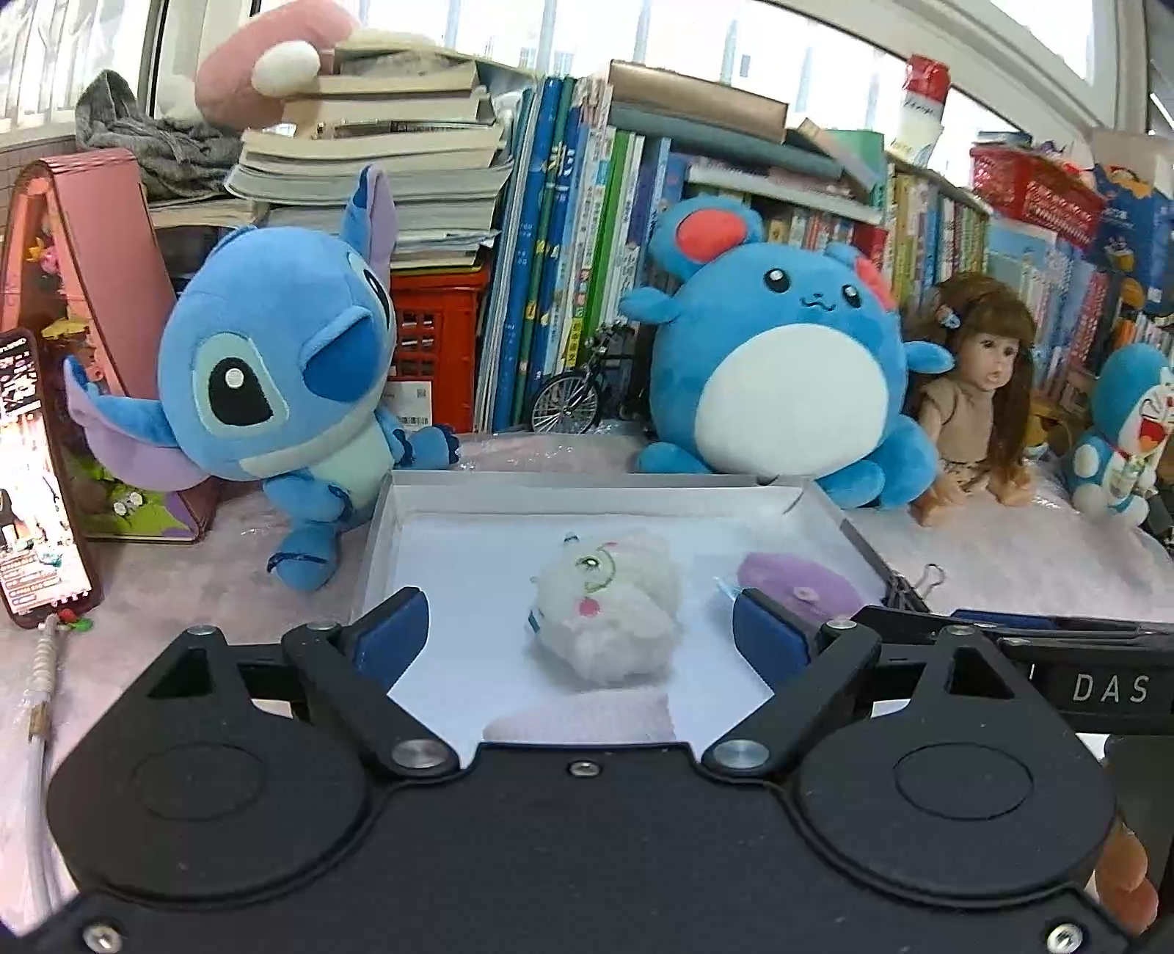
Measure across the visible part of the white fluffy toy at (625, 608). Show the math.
Physical size ~ 7.1 cm
Edges: (532, 608), (678, 608)
Size in the image = 678 - 532 = 146 px
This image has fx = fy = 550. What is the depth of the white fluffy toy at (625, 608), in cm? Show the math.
Depth = focal length * physical size / size in the image = 550 * 7.1 / 146 = 26.7 cm
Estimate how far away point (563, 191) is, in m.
0.362
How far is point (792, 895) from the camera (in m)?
0.037
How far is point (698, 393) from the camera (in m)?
0.364
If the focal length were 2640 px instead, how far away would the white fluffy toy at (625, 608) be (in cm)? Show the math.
Depth = focal length * physical size / size in the image = 2640 * 7.1 / 146 = 128.4 cm
